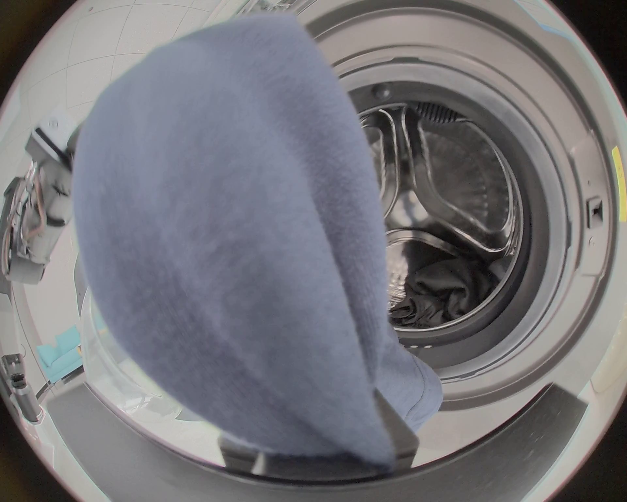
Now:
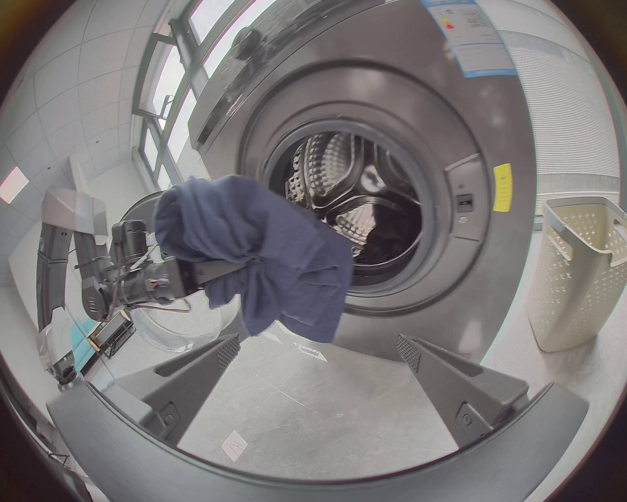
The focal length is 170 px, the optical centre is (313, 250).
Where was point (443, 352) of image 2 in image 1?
on the gripper
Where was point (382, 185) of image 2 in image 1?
[423, 216]
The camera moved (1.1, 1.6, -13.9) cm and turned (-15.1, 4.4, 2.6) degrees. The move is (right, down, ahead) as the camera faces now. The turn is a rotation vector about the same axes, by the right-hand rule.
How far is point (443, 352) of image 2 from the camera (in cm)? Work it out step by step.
Same point in image 1: it moves with the camera, so can't triangulate
Depth ≈ 6.1 cm
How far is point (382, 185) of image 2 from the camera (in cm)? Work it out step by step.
Same point in image 1: (423, 216)
Lens distortion: too large to triangulate
Depth ≈ 45.7 cm
